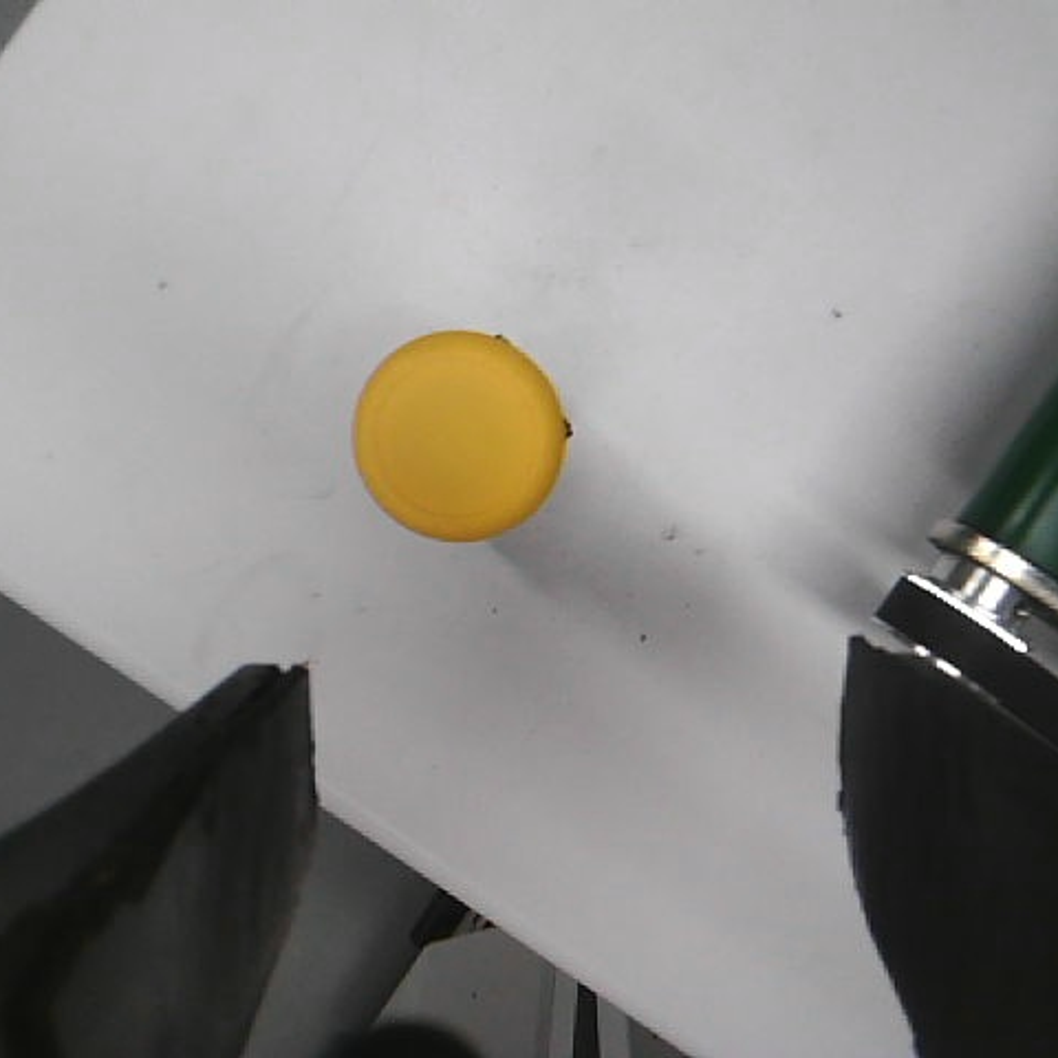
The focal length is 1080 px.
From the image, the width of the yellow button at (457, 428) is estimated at 0.038 m.
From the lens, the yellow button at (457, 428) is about 0.192 m away.
